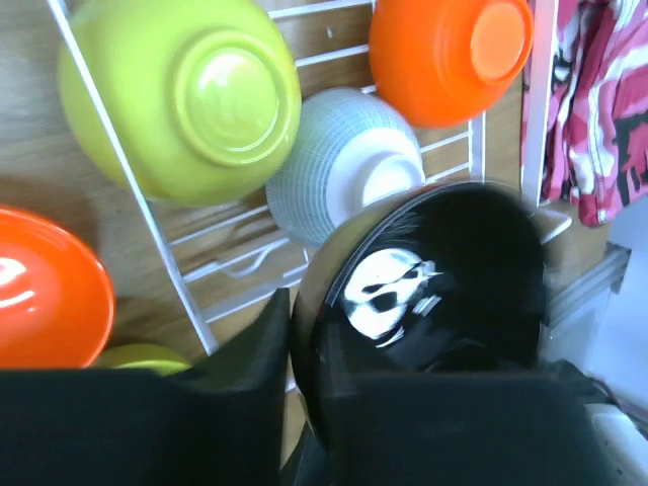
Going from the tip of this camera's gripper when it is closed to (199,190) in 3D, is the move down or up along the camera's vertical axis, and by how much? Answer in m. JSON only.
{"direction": "up", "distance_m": 0.043}

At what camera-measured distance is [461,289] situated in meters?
0.171

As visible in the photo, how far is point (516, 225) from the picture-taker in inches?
5.75

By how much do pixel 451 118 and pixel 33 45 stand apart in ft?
0.796

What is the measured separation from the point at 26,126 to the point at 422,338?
0.766ft

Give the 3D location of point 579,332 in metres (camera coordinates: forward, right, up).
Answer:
(0.718, 0.463, -0.155)

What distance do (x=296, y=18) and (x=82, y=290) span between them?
21.8cm

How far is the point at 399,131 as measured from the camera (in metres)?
0.237

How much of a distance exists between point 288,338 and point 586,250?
659 mm

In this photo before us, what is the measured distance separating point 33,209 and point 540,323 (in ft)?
0.881

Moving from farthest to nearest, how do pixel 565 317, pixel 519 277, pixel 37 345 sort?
pixel 565 317 > pixel 37 345 > pixel 519 277

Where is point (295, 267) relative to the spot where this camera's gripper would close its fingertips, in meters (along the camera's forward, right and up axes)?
(0.189, -0.020, 0.002)

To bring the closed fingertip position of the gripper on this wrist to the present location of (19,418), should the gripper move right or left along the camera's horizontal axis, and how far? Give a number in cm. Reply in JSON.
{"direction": "left", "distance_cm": 1.8}

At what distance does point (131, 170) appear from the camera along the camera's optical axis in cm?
14.8

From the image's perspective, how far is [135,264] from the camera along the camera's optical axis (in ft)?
0.879

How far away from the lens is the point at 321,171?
0.223 metres

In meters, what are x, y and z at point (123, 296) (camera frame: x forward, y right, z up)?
(0.271, -0.140, -0.033)

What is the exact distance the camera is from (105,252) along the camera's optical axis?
25.6 cm

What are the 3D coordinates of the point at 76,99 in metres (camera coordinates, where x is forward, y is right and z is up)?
(0.157, -0.100, 0.059)

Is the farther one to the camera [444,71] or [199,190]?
[444,71]

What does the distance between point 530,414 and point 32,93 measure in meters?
0.265

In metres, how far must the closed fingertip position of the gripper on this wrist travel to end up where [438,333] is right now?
0.064

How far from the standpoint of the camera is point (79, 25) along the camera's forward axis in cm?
15.2

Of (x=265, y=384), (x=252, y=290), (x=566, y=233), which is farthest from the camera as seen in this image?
(x=566, y=233)

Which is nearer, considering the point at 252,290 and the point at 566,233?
the point at 252,290

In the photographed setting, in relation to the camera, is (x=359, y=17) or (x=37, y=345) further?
(x=359, y=17)

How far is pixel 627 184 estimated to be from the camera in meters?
0.499
